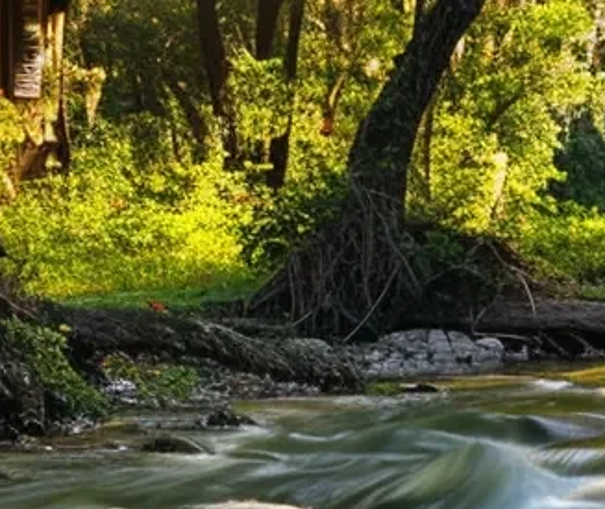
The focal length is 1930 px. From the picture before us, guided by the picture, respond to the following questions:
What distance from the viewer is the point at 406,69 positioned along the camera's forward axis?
15.7 meters

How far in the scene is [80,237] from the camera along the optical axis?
70.7 feet

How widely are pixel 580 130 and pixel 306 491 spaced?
116 ft

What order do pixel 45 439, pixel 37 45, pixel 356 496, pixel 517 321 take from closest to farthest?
pixel 356 496 < pixel 45 439 < pixel 517 321 < pixel 37 45

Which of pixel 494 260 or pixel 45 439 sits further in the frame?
pixel 494 260

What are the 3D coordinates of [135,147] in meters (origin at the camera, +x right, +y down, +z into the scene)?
(-2.74, -1.77, 31.71)

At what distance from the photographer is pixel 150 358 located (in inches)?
465

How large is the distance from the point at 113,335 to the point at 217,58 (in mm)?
18528

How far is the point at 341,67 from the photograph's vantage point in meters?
30.5

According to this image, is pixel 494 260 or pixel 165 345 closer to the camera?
pixel 165 345

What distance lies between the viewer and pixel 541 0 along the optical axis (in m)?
31.0

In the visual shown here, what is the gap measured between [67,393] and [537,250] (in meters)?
12.8

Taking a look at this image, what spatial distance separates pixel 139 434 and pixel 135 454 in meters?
0.79

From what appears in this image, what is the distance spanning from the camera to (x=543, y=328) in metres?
14.7

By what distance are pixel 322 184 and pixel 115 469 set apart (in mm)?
7651

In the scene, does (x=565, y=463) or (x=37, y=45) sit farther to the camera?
(x=37, y=45)

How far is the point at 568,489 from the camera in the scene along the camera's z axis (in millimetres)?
7972

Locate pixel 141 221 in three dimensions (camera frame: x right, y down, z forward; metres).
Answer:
(-1.88, -0.39, 22.56)

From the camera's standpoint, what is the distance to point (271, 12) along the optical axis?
96.5ft

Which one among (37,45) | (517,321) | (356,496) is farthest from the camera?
(37,45)

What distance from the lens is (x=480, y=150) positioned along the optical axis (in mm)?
23835

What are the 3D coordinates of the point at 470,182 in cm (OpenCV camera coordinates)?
(182, -79, 2120)

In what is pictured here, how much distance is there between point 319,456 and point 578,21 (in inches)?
718
